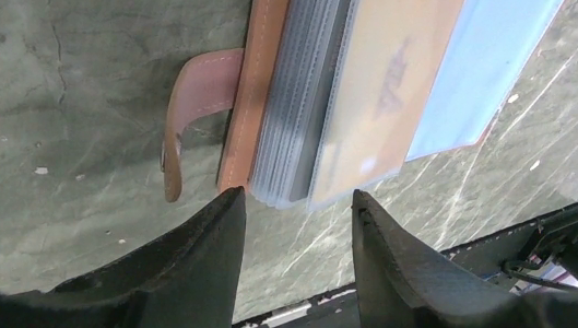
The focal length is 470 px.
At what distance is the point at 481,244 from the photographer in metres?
0.387

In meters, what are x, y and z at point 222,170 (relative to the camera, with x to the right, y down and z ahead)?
(-0.024, 0.002, 0.173)

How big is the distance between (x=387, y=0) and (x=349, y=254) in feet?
0.556

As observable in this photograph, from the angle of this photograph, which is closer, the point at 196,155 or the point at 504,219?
the point at 196,155

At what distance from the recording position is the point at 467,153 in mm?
271

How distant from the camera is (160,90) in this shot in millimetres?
142

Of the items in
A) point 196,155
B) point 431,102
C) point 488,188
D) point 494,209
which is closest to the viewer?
point 196,155

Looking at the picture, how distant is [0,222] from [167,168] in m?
0.050

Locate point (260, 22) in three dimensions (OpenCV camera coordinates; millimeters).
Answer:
(-8, -42, 138)

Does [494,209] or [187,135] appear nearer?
[187,135]

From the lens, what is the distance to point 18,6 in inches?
4.32

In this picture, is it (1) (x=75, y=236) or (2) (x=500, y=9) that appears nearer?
(1) (x=75, y=236)

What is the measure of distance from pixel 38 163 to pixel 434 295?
0.117 m

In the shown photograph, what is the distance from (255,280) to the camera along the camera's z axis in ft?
0.787

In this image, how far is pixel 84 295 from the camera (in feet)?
0.233

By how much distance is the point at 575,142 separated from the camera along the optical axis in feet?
1.171

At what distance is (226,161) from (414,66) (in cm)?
7.6

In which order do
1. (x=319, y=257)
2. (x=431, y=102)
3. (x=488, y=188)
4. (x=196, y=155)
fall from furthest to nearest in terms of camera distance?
(x=488, y=188) → (x=319, y=257) → (x=431, y=102) → (x=196, y=155)

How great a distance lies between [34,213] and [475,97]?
7.34 inches

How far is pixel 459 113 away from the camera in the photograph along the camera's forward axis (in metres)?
0.219

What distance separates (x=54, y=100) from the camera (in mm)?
128

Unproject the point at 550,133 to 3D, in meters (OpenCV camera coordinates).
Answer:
(0.183, -0.021, 0.318)

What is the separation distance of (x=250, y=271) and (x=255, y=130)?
0.092m
